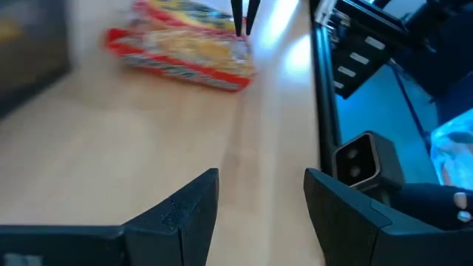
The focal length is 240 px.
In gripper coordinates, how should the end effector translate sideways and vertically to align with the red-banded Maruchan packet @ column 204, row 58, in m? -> The alignment correction needed for the red-banded Maruchan packet @ column 204, row 58 in the end effector's frame is 0.042 m to the left and 0.047 m up.
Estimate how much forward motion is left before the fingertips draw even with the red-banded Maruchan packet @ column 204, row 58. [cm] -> Moving straight along its axis, the tool tip reaches the level of the red-banded Maruchan packet @ column 204, row 58 after 13.3 cm.
